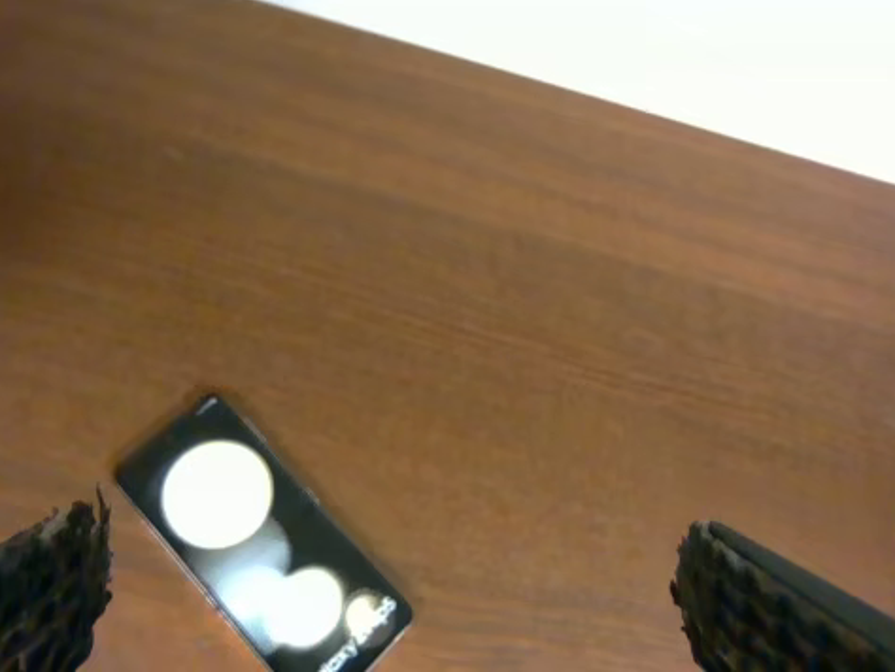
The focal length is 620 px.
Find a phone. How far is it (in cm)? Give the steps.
Pixel: (284, 574)
Endpoints: (208, 597), (318, 502)
Size in the image = √((318 − 208)² + (597 − 502)²) = 145 px
Physical size ≈ 7.1 cm
Depth = focal length × physical size / size in the image = 620 × 7.1 / 145 = 30.4 cm
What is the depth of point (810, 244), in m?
0.46
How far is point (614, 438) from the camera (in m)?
0.38
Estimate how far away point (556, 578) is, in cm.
33.9
